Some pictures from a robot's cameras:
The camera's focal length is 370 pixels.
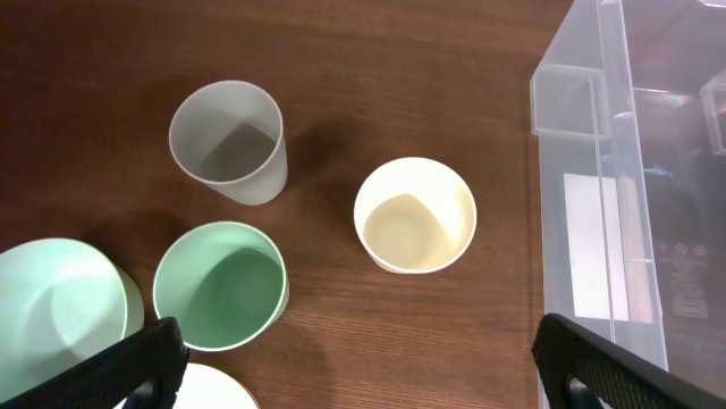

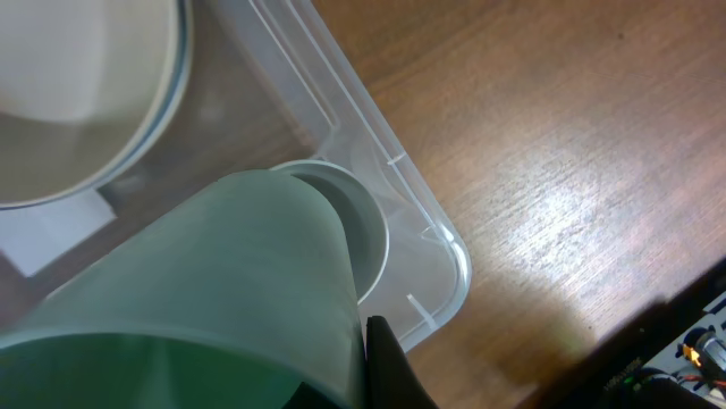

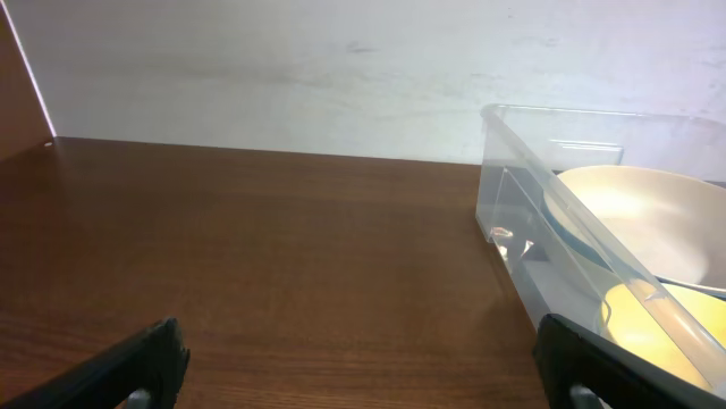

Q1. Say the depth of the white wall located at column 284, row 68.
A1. 22.2 inches

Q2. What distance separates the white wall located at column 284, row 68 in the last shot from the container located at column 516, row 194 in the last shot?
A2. 15.6 inches

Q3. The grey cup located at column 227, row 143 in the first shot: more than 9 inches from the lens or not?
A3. yes

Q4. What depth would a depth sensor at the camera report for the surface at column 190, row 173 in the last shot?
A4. 21.3 inches

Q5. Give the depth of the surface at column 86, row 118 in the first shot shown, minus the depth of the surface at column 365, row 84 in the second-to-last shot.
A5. 2.4 inches

